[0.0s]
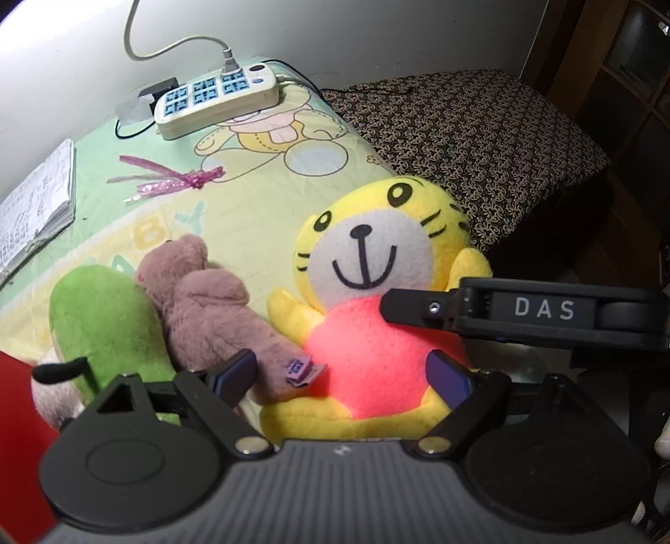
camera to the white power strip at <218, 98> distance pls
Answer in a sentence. The white power strip at <218, 98> appears at a camera distance of 12.3 in.
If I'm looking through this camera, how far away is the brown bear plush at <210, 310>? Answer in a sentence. Along the camera's viewing axis, the brown bear plush at <210, 310> is 6.6 in out.
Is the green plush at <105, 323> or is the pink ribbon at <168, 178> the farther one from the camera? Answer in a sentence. Out of the green plush at <105, 323> and the pink ribbon at <168, 178>, the one further from the camera is the pink ribbon.
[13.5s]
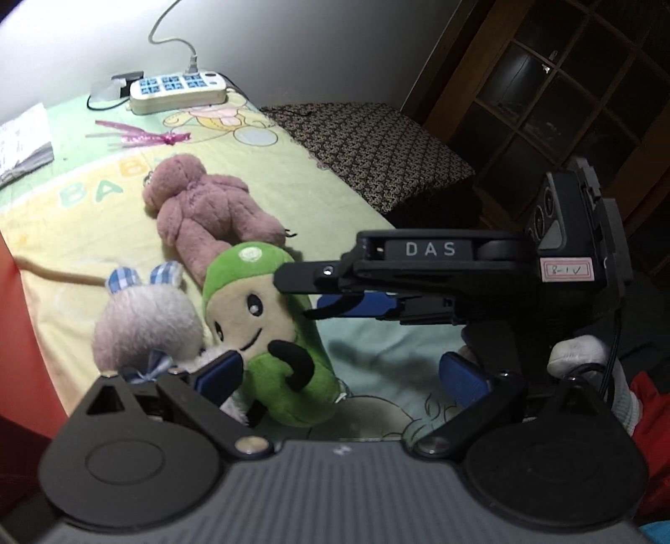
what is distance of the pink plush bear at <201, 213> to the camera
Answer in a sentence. Looking through the camera, the pink plush bear at <201, 213> is about 9.7 in away.
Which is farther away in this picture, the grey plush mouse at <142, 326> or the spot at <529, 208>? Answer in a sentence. As for the grey plush mouse at <142, 326> and the spot at <529, 208>, the farther away is the spot at <529, 208>.
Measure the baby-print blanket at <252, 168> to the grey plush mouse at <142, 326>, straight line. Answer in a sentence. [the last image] The real-world distance between the baby-print blanket at <252, 168> and the grey plush mouse at <142, 326> is approximately 10.6 in.
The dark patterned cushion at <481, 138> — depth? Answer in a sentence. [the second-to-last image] The distance from the camera to the dark patterned cushion at <481, 138> is 21.3 in.
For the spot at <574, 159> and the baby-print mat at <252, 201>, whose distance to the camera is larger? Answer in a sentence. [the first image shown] Depth comparison of the spot at <574, 159> and the baby-print mat at <252, 201>: the farther is the spot at <574, 159>.
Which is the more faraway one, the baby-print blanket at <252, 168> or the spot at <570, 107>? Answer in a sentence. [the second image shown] Comparing how far the baby-print blanket at <252, 168> and the spot at <570, 107> are from the camera, the farther is the spot at <570, 107>.
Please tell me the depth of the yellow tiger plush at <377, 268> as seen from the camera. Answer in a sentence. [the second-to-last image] The depth of the yellow tiger plush at <377, 268> is 6.6 in.
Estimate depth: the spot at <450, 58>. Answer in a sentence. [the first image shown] The distance between the lens and the spot at <450, 58> is 25.6 in.
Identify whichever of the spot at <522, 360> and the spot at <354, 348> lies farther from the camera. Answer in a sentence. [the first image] Measured from the camera, the farther of the spot at <522, 360> and the spot at <354, 348> is the spot at <522, 360>.
